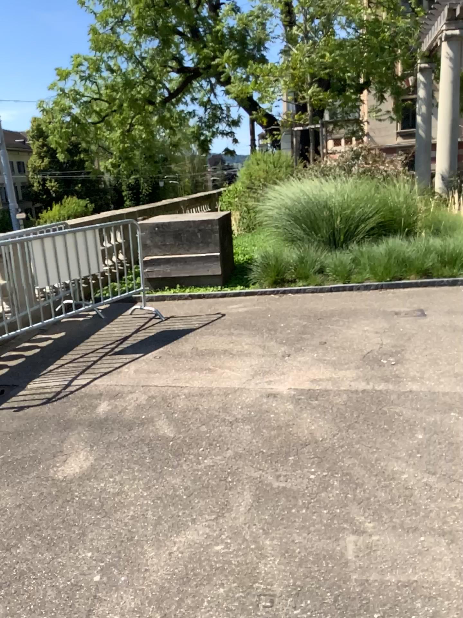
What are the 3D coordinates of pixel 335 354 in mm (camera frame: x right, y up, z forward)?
(823, -413, 3955)

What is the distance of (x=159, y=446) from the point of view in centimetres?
289

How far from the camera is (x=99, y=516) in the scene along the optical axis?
7.60 feet

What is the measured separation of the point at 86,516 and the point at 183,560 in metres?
0.58

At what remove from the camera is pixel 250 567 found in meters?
1.92

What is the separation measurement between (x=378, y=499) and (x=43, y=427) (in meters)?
2.14

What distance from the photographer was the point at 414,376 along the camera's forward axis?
3.46 m

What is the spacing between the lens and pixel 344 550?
195 centimetres

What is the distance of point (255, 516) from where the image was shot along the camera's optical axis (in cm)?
221

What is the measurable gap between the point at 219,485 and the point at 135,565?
0.59 meters

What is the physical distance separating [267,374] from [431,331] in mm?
1516

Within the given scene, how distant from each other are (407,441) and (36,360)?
331 centimetres

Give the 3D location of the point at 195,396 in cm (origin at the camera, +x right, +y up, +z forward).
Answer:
(-25, -66, 353)

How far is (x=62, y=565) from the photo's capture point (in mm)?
2037

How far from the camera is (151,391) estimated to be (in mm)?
3670

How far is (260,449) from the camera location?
9.06 ft

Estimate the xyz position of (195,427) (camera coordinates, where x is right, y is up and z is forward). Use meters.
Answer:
(-0.22, -0.77, 3.09)

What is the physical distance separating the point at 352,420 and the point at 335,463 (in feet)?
1.60
